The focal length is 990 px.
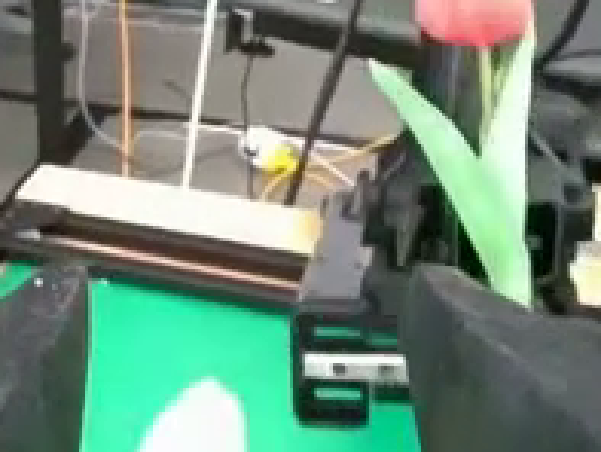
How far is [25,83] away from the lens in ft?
9.786

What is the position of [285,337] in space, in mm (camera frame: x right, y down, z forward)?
(-17, 94, 860)

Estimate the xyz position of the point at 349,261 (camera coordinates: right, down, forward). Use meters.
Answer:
(0.040, 0.030, 0.913)

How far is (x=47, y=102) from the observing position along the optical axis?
2.515m

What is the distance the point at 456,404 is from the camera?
0.111m

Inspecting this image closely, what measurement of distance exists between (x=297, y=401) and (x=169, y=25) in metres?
3.143

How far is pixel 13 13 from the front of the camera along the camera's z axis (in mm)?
3151

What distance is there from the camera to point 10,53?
3107 mm

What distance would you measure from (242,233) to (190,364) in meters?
0.182

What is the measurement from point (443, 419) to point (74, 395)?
42mm

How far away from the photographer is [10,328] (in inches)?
3.45

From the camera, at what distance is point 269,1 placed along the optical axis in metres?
1.137

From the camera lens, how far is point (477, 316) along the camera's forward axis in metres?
0.107

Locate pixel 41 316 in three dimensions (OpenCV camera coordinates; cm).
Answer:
(-2.4, 0.8, 9.1)

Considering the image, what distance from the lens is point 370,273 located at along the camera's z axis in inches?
34.42
